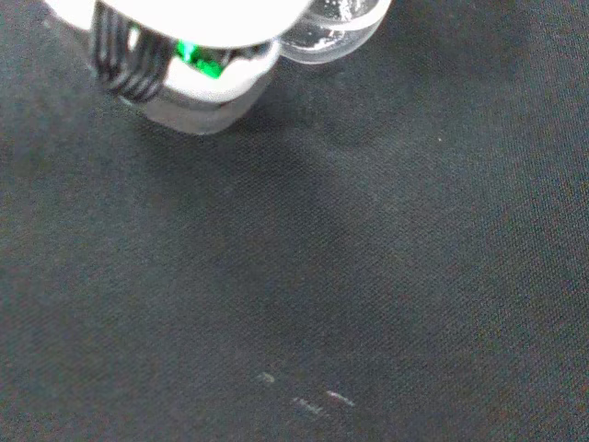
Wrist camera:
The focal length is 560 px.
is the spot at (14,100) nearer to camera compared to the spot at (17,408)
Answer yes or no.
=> No
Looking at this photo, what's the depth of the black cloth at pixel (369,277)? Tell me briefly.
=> 4.8 inches, roughly.
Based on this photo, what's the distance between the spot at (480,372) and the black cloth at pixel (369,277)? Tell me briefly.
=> approx 1.2 inches
